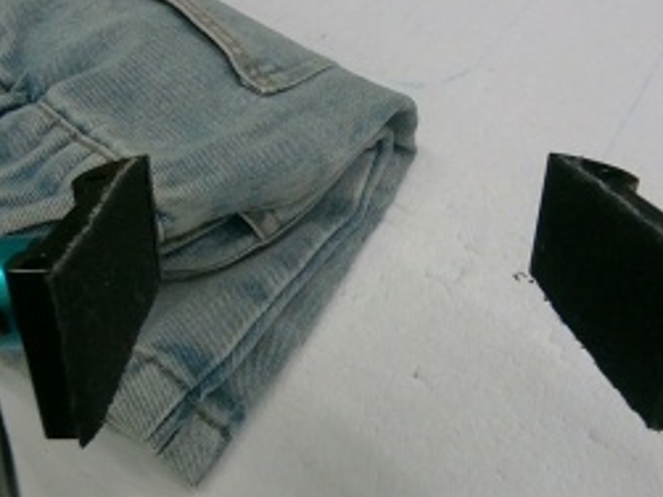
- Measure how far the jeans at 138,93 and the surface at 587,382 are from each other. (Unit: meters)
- My estimate is 0.169 m.
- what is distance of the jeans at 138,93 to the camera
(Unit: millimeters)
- The camera is 180 mm from the jeans at 138,93.
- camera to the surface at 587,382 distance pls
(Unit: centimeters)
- Roughly 18.6 cm from the viewpoint.
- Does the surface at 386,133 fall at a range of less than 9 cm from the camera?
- no
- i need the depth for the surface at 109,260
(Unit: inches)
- Roughly 3.5 in.
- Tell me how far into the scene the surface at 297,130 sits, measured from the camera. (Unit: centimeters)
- About 18.7 cm.
